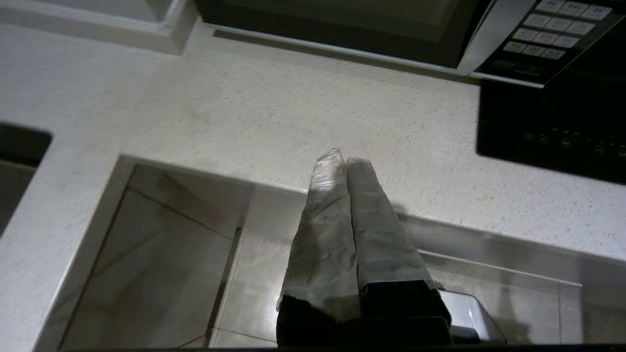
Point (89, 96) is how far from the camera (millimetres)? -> 439
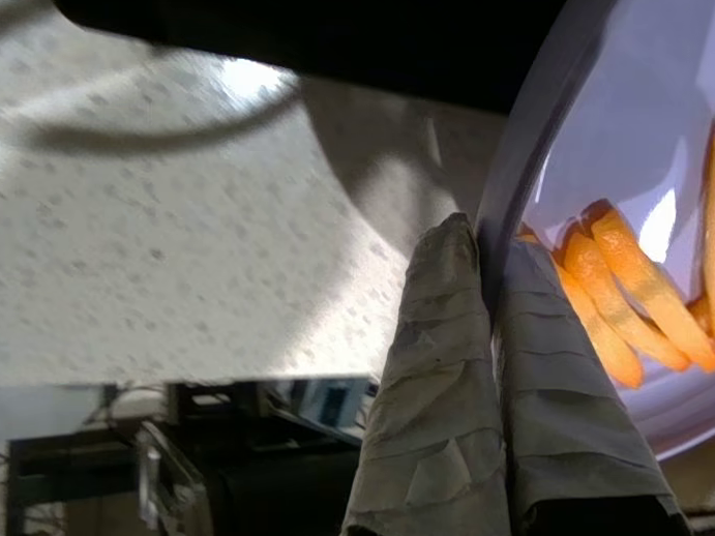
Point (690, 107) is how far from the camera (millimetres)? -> 151
